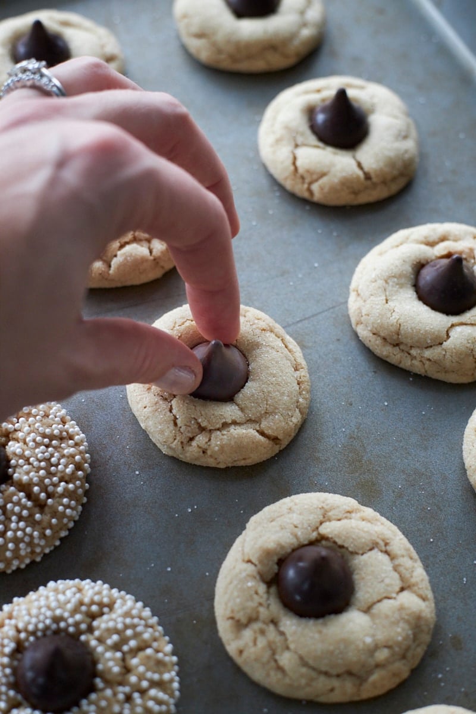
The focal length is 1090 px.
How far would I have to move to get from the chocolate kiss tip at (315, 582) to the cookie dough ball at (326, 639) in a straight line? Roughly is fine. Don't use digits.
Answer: Fifteen millimetres.
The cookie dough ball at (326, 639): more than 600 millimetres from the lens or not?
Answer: No.
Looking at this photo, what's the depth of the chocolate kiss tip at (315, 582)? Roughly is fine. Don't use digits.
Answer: Two hundred ninety millimetres.
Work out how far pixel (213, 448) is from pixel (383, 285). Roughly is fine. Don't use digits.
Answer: Eighty-one millimetres.
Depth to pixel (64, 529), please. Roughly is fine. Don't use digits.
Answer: Three hundred fifteen millimetres.
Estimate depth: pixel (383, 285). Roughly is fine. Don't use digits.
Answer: Three hundred fifty-seven millimetres.
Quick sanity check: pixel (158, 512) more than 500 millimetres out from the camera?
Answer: No.
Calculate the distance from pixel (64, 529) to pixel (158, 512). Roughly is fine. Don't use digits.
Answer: Twenty-eight millimetres.
